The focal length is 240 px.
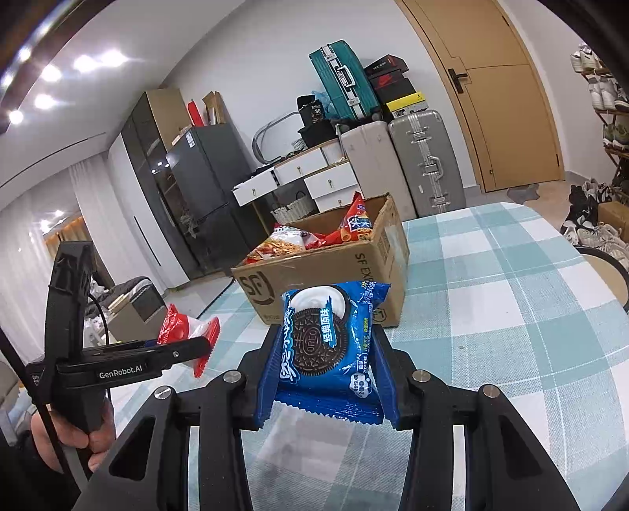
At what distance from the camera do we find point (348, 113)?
1502 millimetres

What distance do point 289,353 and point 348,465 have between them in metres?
0.135

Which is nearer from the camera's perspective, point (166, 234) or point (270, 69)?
point (270, 69)

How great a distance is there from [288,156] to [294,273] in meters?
1.809

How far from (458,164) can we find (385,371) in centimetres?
232.8

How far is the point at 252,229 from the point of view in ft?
7.690

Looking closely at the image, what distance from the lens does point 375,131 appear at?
56.89 inches

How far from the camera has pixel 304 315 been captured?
117mm

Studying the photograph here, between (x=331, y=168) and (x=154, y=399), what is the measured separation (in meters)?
1.850

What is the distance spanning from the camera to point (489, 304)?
23.7cm

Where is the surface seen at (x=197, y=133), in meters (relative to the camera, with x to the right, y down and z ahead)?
(-1.262, -1.383, 1.867)

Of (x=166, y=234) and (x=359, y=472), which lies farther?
(x=166, y=234)

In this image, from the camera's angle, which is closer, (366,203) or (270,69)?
(366,203)

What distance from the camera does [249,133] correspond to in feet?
7.313

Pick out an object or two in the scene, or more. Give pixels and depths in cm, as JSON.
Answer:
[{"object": "Oreo pack", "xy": [328, 346], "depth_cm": 10.4}]

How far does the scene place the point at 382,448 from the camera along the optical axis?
0.156 m

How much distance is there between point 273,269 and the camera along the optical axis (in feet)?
0.990

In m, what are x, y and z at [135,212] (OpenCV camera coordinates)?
(-2.990, -0.945, 2.847)
